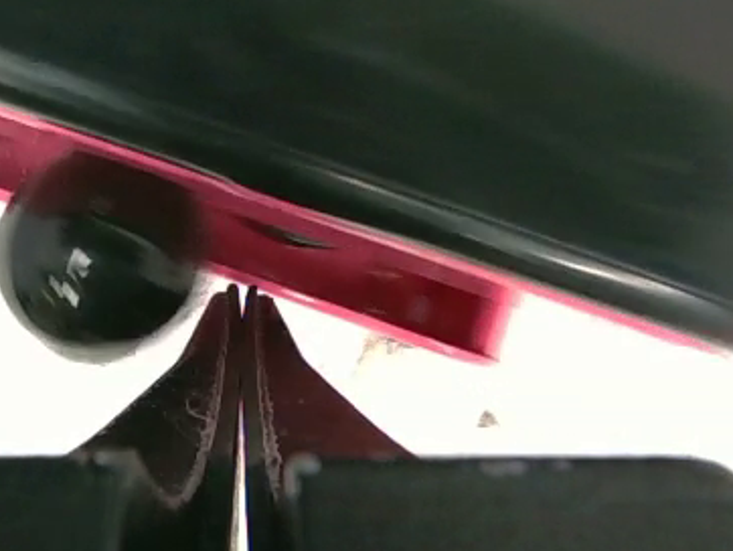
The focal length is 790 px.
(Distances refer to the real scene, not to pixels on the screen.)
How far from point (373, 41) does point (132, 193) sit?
39 millimetres

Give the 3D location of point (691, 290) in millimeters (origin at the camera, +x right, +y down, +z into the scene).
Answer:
(40, 2, 106)

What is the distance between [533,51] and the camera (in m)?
0.10

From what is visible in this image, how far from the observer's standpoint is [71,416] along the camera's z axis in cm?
25.4

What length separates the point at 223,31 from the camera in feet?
0.28

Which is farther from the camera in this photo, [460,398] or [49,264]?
[460,398]

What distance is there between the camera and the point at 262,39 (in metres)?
0.09

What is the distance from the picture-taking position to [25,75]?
0.262 ft

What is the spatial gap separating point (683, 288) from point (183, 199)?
6.7cm

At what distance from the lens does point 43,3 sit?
0.263 ft

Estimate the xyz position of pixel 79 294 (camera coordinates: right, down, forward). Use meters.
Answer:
(-0.038, 0.003, 0.101)

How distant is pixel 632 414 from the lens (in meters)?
0.31

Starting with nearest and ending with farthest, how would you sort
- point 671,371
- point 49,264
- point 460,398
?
point 49,264 < point 460,398 < point 671,371

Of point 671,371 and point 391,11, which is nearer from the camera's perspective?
point 391,11

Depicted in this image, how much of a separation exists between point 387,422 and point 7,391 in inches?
5.09

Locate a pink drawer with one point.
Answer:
(379, 272)

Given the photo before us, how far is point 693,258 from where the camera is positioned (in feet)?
0.35

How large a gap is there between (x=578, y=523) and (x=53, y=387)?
24.5 cm
